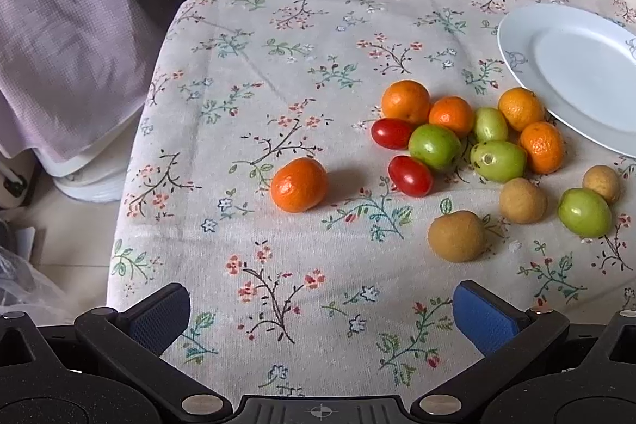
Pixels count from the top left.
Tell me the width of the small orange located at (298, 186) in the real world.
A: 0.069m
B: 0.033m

B: 0.033m

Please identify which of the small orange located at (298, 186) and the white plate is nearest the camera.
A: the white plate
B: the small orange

B: the small orange

